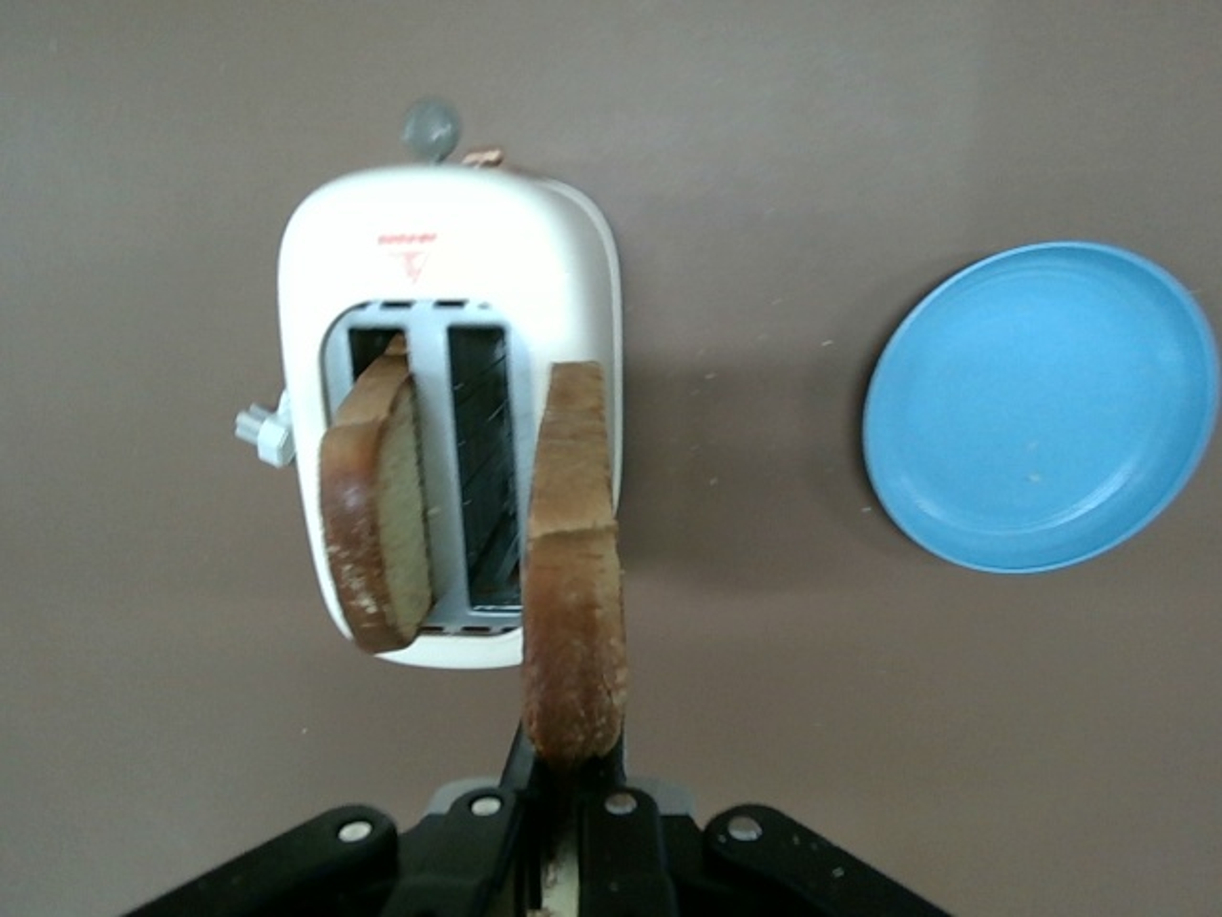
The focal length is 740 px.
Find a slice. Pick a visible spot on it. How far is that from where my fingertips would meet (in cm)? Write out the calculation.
Where the fingertips would meet: pixel (571, 746), depth ≈ 16.4 cm
Slice: pixel (371, 486), depth ≈ 25.7 cm
Ahead = object depth − fingertip depth = 25.7 − 16.4 = 9.3 cm
Right of the fingertips ≈ -7.5 cm
Down from the fingertips ≈ -5.5 cm
Distance = √(ahead² + right² + down²) = √(9.3² + (-7.5)² + (-5.5)²) = 13.2 cm
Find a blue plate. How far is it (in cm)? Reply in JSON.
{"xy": [1041, 402], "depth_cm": 44.4}
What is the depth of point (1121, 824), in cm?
53.8
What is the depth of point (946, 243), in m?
0.428
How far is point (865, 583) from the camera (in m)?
0.494
